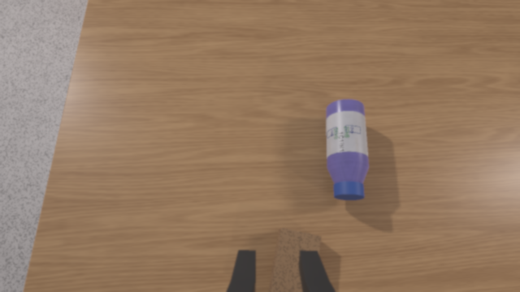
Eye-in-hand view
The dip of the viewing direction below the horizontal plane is 68 degrees.
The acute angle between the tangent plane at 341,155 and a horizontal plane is 36 degrees.
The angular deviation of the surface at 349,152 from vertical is 76 degrees.
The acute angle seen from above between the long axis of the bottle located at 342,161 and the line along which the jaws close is 86 degrees.
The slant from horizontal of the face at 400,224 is 0 degrees.
